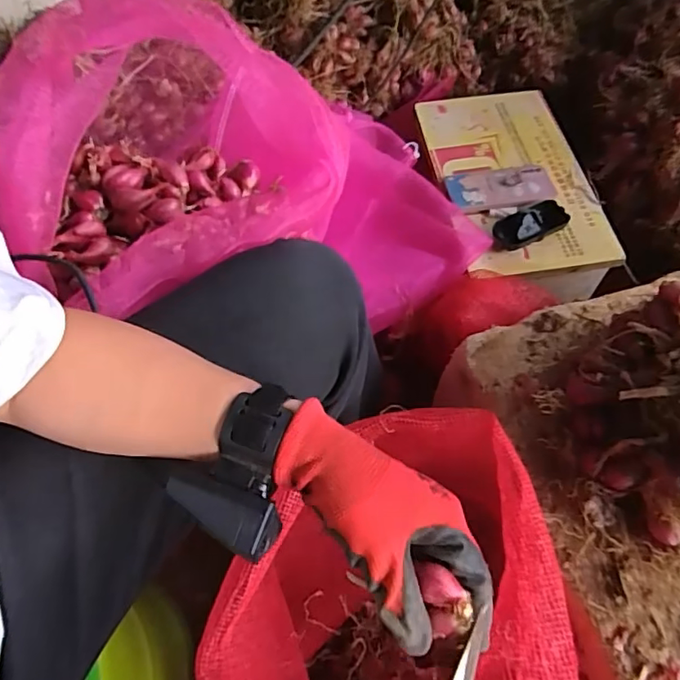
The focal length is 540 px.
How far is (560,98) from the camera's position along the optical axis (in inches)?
43.54

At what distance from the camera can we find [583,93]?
1.070 meters

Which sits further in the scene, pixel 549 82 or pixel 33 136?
pixel 549 82

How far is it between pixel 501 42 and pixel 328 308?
3.200 feet

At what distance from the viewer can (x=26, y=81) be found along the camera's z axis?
38.3 centimetres

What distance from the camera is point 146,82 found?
3.166ft

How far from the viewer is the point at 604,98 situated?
0.952m

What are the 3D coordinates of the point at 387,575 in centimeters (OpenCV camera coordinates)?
(2.6, 13.0, 29.6)

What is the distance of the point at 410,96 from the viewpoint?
1.081 m

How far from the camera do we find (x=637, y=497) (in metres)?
0.474

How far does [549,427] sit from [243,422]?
33.8 cm

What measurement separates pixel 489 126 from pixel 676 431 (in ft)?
2.244

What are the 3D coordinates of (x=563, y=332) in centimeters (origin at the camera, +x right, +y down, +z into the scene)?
(24.6, -0.9, 59.3)

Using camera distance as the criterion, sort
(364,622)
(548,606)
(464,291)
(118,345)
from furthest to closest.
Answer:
(464,291), (364,622), (548,606), (118,345)

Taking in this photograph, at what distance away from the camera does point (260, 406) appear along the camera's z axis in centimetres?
31.9

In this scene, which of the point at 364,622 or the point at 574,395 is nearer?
the point at 574,395

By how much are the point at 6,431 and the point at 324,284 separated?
23.4 cm

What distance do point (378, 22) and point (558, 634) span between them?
1.051 meters

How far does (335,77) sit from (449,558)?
970 mm

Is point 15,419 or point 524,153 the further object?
point 524,153

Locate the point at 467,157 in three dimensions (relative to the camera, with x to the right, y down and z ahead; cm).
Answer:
(21.9, -31.3, 92.3)

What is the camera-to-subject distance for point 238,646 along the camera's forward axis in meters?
0.467

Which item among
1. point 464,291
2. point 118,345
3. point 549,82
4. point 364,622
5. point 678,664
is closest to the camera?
point 118,345
